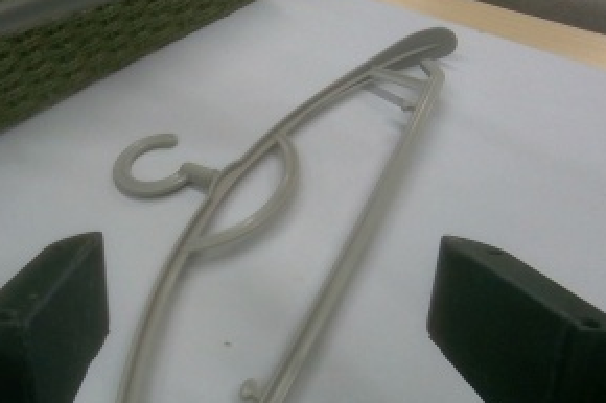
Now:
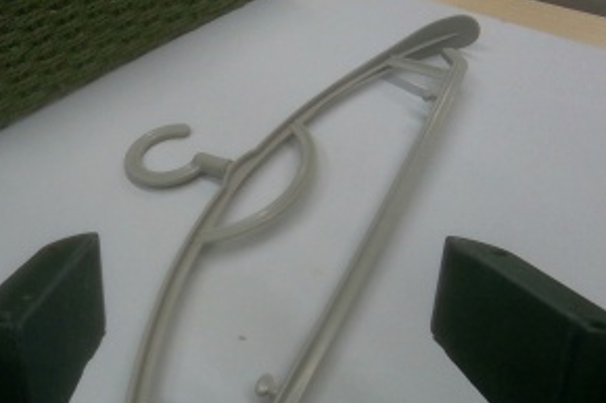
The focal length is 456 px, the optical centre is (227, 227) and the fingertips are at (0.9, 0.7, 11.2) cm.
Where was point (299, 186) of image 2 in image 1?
[283, 195]
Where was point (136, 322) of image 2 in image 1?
[126, 329]
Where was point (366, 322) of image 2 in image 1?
[347, 327]
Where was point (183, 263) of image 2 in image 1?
[170, 272]
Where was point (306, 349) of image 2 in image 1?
[288, 354]
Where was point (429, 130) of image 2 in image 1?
[408, 139]
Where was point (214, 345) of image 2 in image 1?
[200, 351]
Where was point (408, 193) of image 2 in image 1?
[387, 201]
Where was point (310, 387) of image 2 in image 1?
[292, 390]
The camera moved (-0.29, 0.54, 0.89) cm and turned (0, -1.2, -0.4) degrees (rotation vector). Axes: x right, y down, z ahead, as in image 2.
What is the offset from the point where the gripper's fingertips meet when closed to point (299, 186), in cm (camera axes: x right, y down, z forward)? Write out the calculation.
In image 1: (283, 195)
Lens distortion: small
Without the rotation = (283, 195) rotated by (0, 1.2, 0.4) degrees = (293, 195)
Shift in y = 195 − 186 = 9 px, too small to triangulate
Depth ≈ 27.5 cm
Right of the camera = (x − centre x) × depth ÷ focal length = (299 − 227) × 27.5 ÷ 456 = 4.3 cm
Down from the camera = (y − centre y) × depth ÷ focal length = (186 − 227) × 27.5 ÷ 456 = -2.5 cm
From the fingertips = (right, down, depth) − fingertips = (4.3, -2.5, 27.5) − (0.9, 0.7, 11.2) = (3.4, -3.2, 16.3) cm
Would closing now pinch that exact spot? no
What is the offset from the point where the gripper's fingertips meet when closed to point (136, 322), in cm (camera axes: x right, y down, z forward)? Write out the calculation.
In image 1: (126, 329)
Lens distortion: small
Without the rotation = (126, 329) rotated by (0, 1.2, 0.4) degrees = (135, 328)
Shift in y = 328 − 322 = 6 px, too small to triangulate
Depth ≈ 23.9 cm
Right of the camera = (x − centre x) × depth ÷ focal length = (136 − 227) × 23.9 ÷ 456 = -4.8 cm
Down from the camera = (y − centre y) × depth ÷ focal length = (322 − 227) × 23.9 ÷ 456 = 5.0 cm
From the fingertips = (right, down, depth) − fingertips = (-4.8, 5.0, 23.9) − (0.9, 0.7, 11.2) = (-5.7, 4.3, 12.7) cm
Would closing now pinch that exact spot? no
